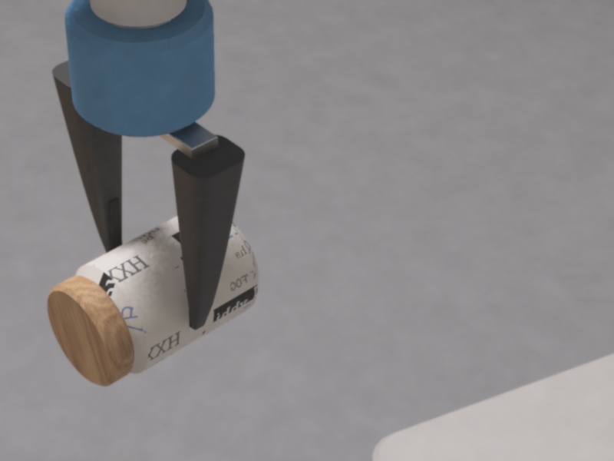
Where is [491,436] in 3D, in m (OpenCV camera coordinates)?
(0.189, 0.210, 1.428)

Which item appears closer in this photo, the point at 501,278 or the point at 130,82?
the point at 130,82

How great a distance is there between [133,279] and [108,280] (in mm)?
12

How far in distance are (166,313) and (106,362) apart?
0.04m

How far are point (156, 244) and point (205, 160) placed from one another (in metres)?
0.10

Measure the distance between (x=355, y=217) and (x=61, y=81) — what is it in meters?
1.80

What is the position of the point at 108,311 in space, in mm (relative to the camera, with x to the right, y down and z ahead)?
(-96, 39, 672)

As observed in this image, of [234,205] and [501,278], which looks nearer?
[234,205]

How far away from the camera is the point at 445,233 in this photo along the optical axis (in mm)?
2433

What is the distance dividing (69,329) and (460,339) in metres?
1.57

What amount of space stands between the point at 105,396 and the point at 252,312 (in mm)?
294

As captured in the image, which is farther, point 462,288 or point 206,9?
point 462,288

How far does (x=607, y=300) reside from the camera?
2.32 meters

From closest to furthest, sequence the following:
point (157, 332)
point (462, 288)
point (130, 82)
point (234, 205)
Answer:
point (130, 82) → point (234, 205) → point (157, 332) → point (462, 288)

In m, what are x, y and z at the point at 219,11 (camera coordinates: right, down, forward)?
(-0.188, -0.469, 2.982)

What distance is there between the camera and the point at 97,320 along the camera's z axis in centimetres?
66.8

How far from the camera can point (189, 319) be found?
69.4cm

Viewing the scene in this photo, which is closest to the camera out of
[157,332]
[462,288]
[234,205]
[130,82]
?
[130,82]

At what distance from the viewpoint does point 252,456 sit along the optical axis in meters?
2.00

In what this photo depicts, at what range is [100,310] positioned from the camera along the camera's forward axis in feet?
2.20

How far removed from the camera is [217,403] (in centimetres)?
207.4

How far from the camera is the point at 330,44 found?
2906mm

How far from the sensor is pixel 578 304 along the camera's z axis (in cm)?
230.7
